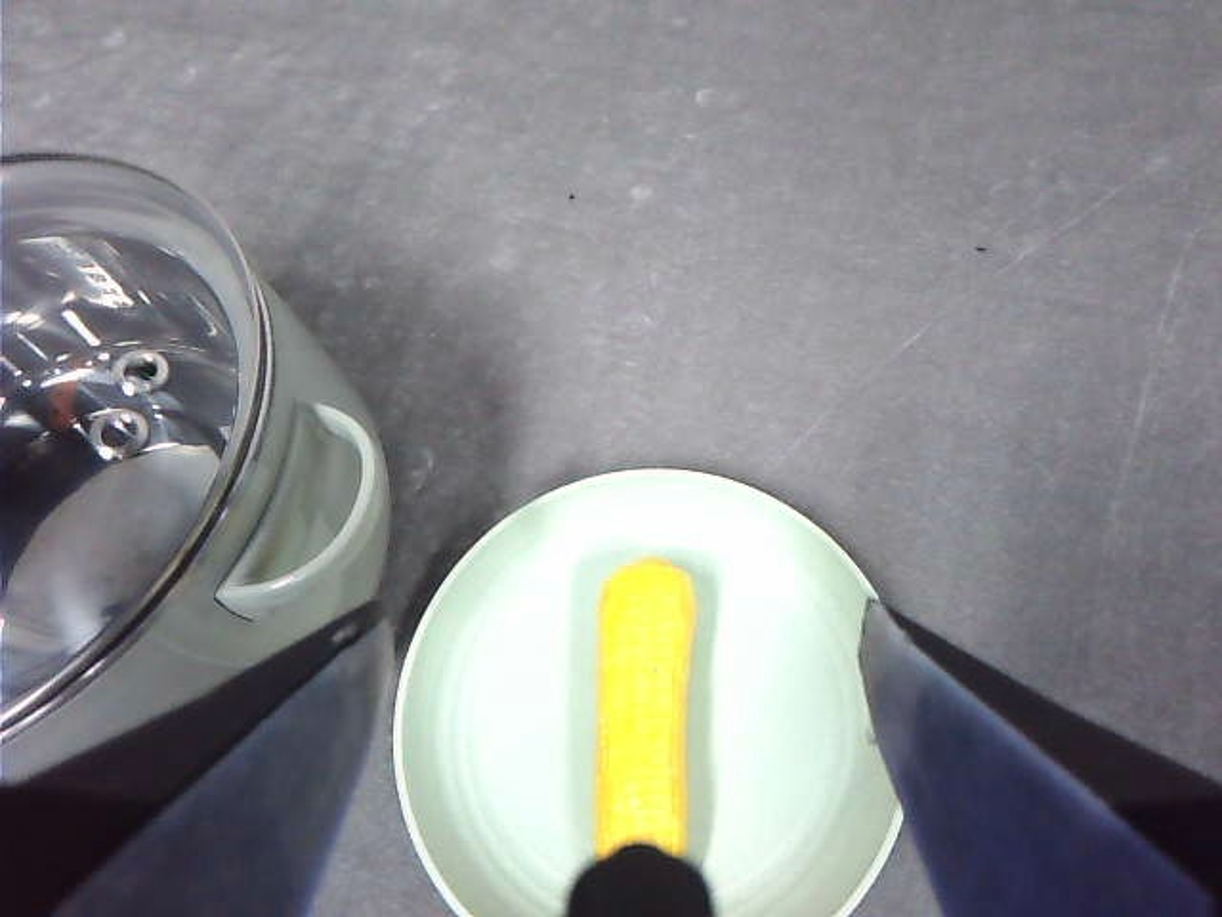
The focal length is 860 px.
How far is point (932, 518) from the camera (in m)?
0.39
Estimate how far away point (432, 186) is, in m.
0.51
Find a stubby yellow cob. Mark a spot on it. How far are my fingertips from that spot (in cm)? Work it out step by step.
Where the fingertips would meet: pixel (625, 622), depth ≈ 13.4 cm
Stubby yellow cob: pixel (646, 616), depth ≈ 33.4 cm
Forward = object depth - fingertip depth = 33.4 - 13.4 = 20.0 cm
Right of the fingertips ≈ 0.8 cm
Down from the fingertips ≈ 3.6 cm
Distance = √(forward² + right² + down²) = √(20.0² + 0.8² + 3.6²) = 20.3 cm
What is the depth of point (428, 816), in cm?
32.6
